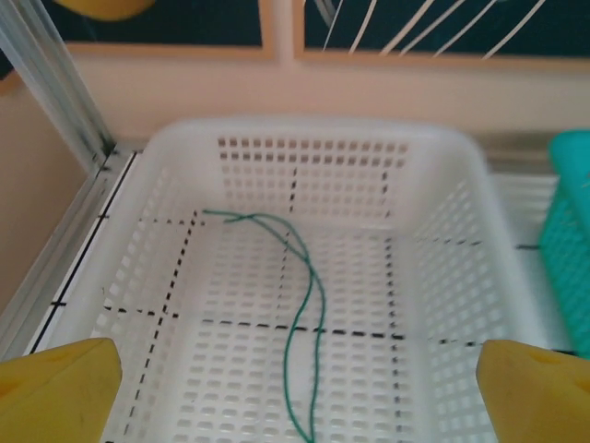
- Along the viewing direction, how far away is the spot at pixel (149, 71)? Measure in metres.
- 0.399 metres
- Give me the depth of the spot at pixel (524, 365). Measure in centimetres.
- 7.6 centimetres
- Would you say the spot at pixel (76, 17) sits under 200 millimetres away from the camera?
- no
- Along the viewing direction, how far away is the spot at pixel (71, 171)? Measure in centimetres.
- 43.6 centimetres
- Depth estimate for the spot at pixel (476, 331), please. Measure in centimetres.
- 23.3 centimetres
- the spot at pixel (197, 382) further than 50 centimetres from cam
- no
